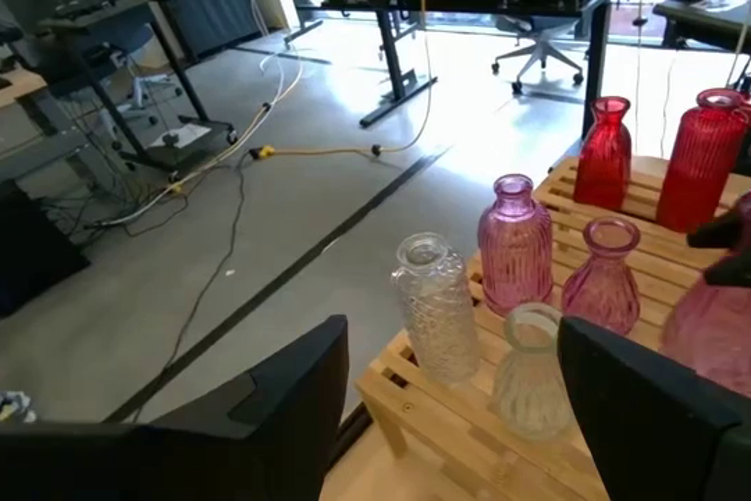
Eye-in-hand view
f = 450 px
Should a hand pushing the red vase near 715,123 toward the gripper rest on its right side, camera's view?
yes
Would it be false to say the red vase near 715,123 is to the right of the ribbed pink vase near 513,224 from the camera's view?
no
